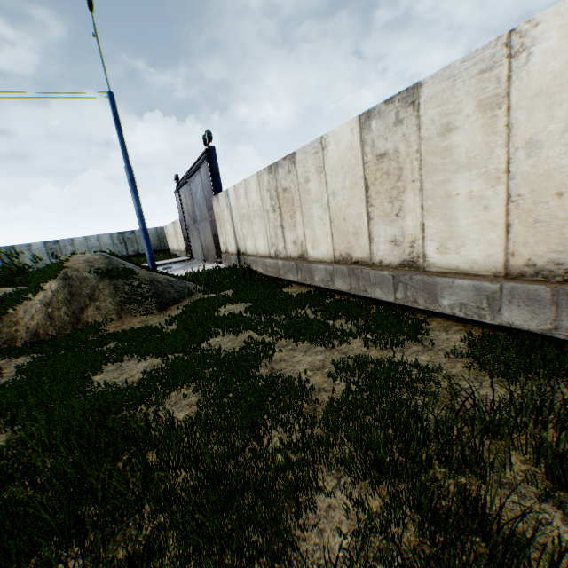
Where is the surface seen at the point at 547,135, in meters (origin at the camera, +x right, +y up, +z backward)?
(2.98, 1.68, -3.21)

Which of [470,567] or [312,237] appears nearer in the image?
[470,567]

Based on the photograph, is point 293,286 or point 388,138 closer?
point 388,138

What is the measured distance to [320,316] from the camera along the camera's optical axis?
5445mm

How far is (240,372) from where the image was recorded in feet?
12.8

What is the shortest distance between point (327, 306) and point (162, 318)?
14.4 feet

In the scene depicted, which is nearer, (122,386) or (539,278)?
(539,278)

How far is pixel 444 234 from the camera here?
177 inches

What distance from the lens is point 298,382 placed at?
11.6ft

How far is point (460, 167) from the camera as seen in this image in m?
4.08

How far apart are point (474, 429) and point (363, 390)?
107 centimetres

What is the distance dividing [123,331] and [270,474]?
573cm

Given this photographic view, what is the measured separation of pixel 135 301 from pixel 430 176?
7.62 m

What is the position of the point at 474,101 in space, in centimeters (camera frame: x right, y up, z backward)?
(251, 241, -375)

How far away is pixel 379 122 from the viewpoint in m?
5.08

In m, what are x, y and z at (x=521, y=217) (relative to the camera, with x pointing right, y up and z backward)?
(3.00, 0.84, -3.59)

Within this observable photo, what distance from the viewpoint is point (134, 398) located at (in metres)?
3.63

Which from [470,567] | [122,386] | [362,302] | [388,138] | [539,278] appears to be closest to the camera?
[470,567]

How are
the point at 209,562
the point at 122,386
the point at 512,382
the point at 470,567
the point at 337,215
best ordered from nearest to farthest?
the point at 470,567 → the point at 209,562 → the point at 512,382 → the point at 122,386 → the point at 337,215

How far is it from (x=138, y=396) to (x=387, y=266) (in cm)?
478

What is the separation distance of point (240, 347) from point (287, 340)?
2.82ft

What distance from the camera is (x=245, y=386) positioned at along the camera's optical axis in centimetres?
362

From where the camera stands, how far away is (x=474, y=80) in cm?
370
